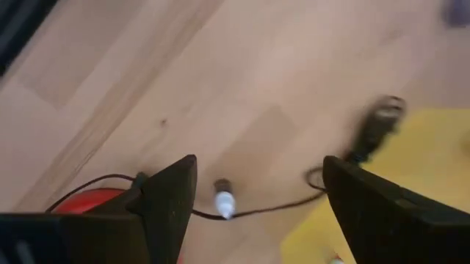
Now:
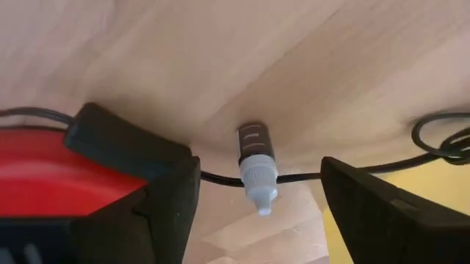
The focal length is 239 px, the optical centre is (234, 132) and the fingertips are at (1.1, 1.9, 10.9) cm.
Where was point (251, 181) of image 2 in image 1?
[220, 202]
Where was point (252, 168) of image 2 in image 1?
[221, 197]
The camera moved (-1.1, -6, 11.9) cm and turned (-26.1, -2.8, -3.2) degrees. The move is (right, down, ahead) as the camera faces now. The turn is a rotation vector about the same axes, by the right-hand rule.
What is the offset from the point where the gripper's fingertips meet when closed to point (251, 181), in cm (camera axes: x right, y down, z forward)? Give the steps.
Same point in image 1: (220, 202)
Lens distortion: small
Corrected for the turn = (220, 202) rotated by (26.1, 2.8, 3.2) degrees = (231, 90)
Parallax in y = 90 - 181 = -91 px
Pixels from centre = 90 - 132 = -42 px
Depth = (focal length * move down - pixels from centre * move ahead) / parallax = (239 * (-6) - (-42) * 11.9) / (-91) = (-1434 - (-499.8)) / (-91) = -934.2 / (-91) = 10.3 cm
Right of the camera = (x - centre x) * depth / focal length = (251 - 234) * 10.3 / 239 = 0.7 cm
Down from the camera = (y - centre y) * depth / focal length = (181 - 132) * 10.3 / 239 = 2.1 cm
From the fingertips = (right, down, depth) - fingertips = (0.7, 2.1, 10.3) - (1.1, 1.9, 10.9) = (-0.4, 0.2, -0.6) cm
Would closing now pinch that exact spot? yes
